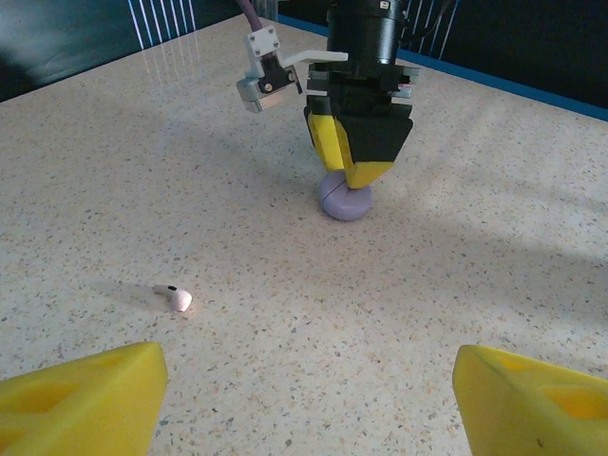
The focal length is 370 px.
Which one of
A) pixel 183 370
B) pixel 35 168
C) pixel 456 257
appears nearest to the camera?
pixel 183 370

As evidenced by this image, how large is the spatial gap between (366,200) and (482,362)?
0.260 meters

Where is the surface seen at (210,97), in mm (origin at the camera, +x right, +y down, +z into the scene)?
(-122, -170, 481)

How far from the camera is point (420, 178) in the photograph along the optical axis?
384 millimetres

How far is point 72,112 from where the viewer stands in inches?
17.47

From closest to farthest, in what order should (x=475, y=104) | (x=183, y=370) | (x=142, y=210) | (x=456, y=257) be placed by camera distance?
(x=183, y=370) < (x=456, y=257) < (x=142, y=210) < (x=475, y=104)

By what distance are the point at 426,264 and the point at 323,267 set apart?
8.6 centimetres

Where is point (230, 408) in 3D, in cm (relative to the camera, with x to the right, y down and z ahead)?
(-4.5, 11.0, 22.3)

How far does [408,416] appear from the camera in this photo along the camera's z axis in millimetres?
224

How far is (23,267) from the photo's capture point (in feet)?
0.946

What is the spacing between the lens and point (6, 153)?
38.6cm

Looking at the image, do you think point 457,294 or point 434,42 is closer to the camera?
point 457,294

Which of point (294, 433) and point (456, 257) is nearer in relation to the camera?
point (294, 433)

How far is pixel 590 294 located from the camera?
0.290 m

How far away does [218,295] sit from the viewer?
10.93 inches

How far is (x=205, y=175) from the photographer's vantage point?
1.224ft

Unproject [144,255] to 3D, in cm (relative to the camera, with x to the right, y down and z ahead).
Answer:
(-13.0, 2.3, 30.1)

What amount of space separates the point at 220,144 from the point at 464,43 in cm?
43.2

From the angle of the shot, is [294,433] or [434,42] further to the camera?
[434,42]

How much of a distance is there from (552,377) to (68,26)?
0.621 metres

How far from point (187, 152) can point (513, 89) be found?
1.578ft

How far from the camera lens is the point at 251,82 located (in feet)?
0.870

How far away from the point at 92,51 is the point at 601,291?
659mm
